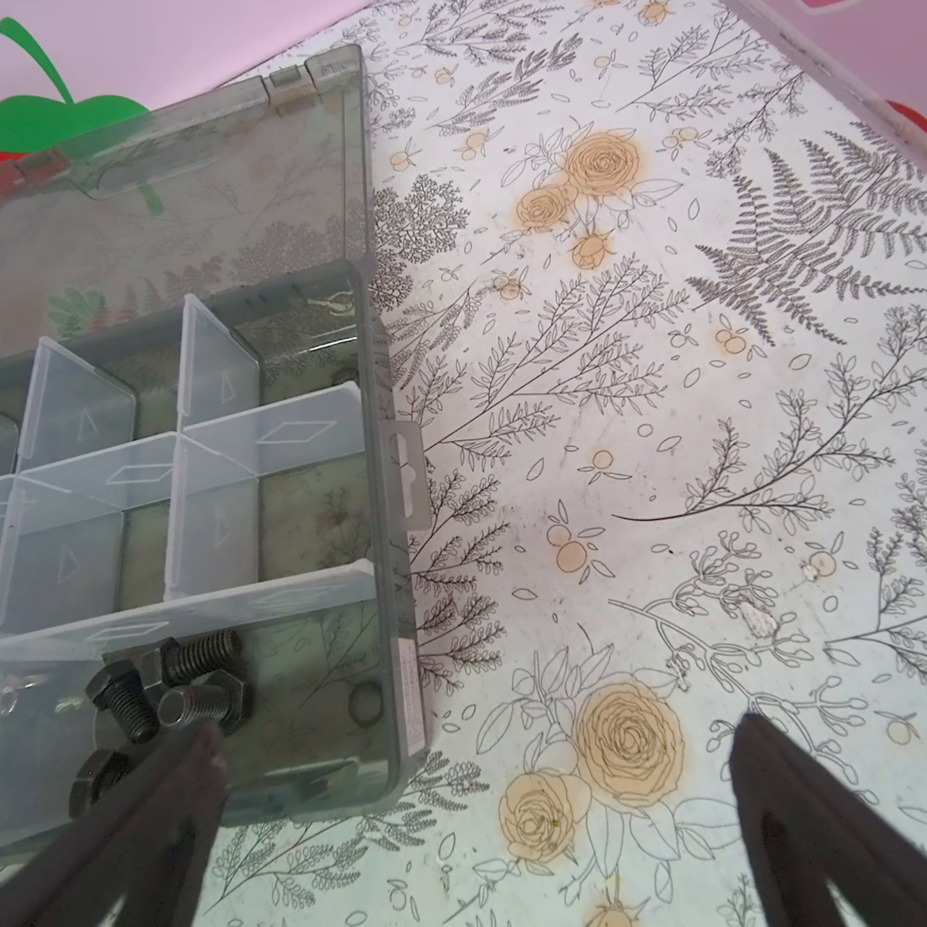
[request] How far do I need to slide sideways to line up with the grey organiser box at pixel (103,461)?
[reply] 0.156 m left
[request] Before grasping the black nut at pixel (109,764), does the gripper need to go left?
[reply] yes
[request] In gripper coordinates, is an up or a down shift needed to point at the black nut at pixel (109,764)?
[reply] down
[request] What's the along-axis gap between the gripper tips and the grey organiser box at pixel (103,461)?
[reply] ~0.126 m
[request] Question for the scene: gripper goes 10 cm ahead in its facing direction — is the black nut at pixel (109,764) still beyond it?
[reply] no
